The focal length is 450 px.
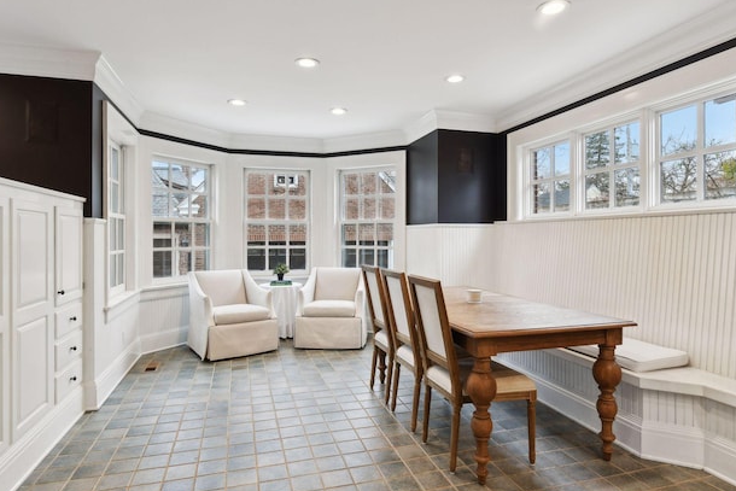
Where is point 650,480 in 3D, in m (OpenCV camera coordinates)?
(1.46, 1.21, 2.30)

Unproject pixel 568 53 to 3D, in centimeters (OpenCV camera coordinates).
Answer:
(142, -135, 314)

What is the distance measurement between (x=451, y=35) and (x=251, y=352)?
3.45 meters

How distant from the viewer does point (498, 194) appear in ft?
15.8

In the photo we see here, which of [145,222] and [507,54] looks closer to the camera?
[507,54]

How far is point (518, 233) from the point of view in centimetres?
444

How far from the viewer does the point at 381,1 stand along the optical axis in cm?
248

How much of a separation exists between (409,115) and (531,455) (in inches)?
136

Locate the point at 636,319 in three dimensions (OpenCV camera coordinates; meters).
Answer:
(1.87, 0.51, 3.11)

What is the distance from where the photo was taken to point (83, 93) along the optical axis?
3256mm

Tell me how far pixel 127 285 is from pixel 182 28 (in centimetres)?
269

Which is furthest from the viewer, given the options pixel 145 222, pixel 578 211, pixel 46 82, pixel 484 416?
pixel 145 222

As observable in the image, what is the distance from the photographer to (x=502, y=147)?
476cm

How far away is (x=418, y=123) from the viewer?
4973mm

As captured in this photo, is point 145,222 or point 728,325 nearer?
point 728,325

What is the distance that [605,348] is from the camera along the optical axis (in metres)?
2.51

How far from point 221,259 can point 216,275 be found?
58cm

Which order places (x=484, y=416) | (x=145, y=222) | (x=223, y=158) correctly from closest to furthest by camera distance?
(x=484, y=416), (x=145, y=222), (x=223, y=158)

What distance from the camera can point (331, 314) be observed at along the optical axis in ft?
16.0

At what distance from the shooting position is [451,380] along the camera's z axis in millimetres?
2403

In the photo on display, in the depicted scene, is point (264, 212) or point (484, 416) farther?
point (264, 212)

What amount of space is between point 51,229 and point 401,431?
2.48 meters

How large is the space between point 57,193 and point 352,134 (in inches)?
140
